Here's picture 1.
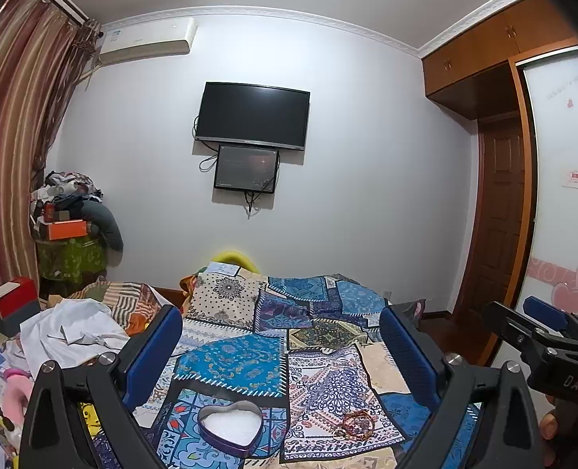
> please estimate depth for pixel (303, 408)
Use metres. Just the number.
0.329
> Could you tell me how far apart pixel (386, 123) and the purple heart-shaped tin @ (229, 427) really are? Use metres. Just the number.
1.999
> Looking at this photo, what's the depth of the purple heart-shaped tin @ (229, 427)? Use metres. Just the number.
0.269
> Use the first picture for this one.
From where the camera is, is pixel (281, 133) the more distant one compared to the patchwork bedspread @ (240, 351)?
Yep
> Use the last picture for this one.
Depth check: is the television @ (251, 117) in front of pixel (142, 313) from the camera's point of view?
Nope
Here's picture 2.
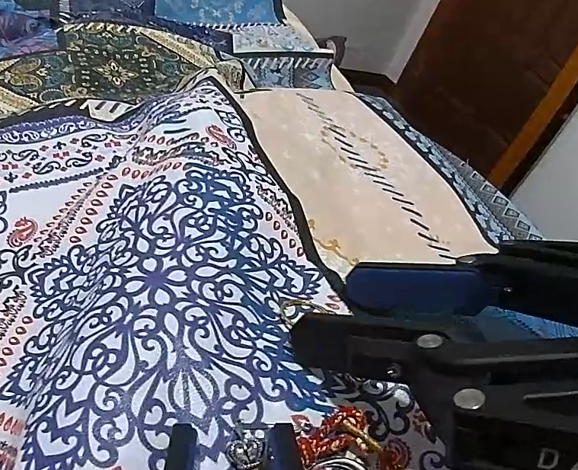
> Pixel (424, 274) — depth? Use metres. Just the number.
0.167
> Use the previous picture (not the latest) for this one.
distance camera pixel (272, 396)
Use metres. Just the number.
0.376
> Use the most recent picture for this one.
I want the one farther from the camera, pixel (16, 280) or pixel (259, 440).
pixel (16, 280)
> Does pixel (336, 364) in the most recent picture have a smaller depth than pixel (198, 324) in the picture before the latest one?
Yep
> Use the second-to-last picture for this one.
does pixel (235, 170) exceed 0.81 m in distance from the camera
Yep
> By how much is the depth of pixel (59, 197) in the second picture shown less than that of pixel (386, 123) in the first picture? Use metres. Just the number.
1.453
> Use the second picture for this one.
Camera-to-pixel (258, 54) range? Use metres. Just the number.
0.543
